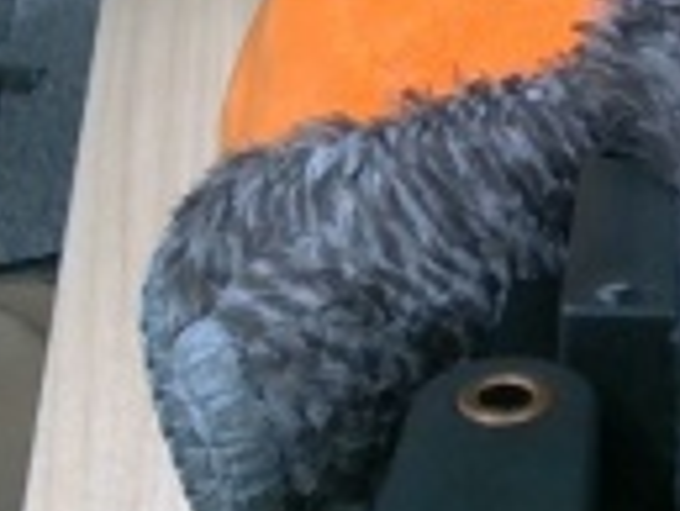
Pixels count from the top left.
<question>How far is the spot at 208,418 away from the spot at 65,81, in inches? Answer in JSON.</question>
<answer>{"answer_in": 53.4}</answer>
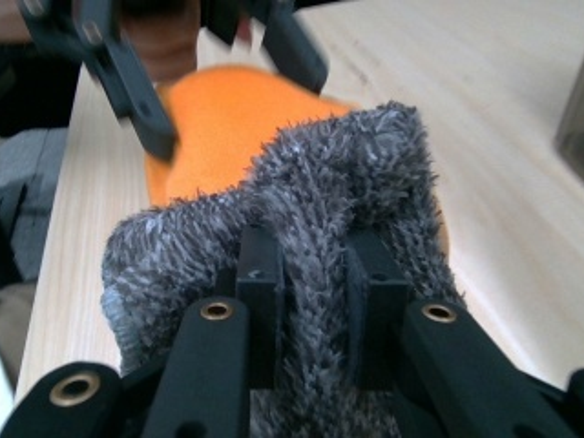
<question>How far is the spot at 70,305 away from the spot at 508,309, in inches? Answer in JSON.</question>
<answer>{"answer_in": 8.9}</answer>
